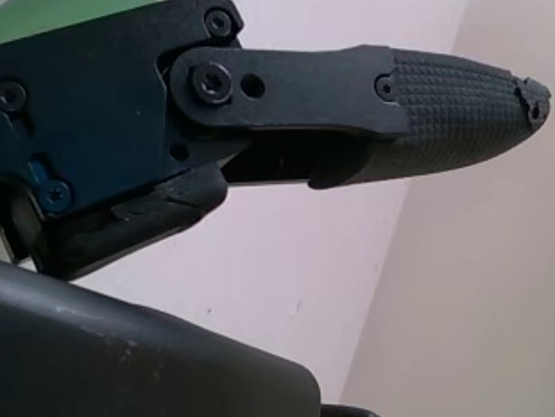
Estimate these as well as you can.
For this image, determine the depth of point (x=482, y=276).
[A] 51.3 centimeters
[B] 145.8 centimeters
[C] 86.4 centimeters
C

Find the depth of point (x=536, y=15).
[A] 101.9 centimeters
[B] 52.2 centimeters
A

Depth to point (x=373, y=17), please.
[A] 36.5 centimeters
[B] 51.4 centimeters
B

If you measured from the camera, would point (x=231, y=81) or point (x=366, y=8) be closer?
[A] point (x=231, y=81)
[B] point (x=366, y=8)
A

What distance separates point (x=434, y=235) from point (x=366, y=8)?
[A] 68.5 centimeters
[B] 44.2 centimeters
B

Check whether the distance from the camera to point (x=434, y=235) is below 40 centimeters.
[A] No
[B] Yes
A

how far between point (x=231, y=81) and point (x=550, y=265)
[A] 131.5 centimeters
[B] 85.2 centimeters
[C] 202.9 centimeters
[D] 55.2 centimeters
B

